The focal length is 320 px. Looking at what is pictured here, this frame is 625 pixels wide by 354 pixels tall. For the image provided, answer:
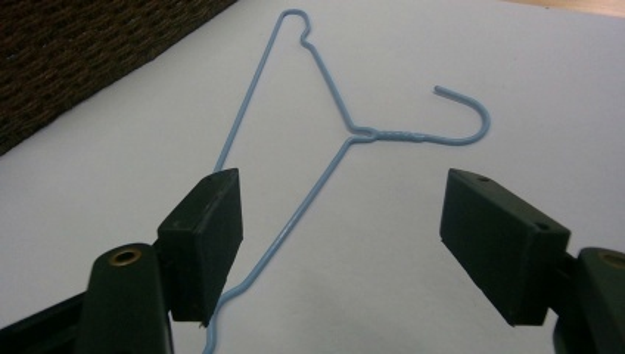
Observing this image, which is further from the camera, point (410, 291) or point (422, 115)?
point (422, 115)

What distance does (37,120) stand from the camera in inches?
12.26

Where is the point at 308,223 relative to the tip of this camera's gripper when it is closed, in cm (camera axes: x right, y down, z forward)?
(-1.1, 2.4, 9.8)

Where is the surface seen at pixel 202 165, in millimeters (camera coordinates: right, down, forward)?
(-87, -9, 256)

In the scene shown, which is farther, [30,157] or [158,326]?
[30,157]

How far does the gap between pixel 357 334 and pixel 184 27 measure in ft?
1.237

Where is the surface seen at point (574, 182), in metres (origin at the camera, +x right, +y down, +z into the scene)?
(0.163, 0.003, 0.197)

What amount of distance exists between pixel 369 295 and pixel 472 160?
0.385 feet

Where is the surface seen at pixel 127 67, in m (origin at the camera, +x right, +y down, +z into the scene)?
(-0.202, -0.120, 0.349)

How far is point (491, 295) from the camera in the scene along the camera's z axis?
78 millimetres

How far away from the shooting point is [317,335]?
169mm

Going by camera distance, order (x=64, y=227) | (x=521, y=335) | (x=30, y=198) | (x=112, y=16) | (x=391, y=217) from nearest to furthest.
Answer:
(x=521, y=335) → (x=391, y=217) → (x=64, y=227) → (x=30, y=198) → (x=112, y=16)

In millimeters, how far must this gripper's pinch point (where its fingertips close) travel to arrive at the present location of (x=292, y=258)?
98

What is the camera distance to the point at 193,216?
7.4 cm

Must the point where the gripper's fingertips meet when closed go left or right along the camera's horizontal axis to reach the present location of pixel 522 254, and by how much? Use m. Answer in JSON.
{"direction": "right", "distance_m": 0.036}

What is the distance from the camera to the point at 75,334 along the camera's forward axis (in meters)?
0.059

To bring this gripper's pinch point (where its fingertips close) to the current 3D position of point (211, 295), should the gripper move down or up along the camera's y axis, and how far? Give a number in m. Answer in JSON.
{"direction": "down", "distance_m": 0.022}

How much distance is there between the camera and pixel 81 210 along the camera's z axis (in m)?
0.249

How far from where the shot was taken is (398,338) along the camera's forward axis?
0.531 feet

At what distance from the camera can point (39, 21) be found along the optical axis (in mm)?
282

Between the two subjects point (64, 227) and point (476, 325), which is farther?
point (64, 227)

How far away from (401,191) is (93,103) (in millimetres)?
321

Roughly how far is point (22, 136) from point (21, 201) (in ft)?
0.274

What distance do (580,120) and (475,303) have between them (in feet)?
0.520

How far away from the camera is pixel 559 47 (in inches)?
10.61

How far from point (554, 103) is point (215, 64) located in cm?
30.7

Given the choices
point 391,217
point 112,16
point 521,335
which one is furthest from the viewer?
point 112,16
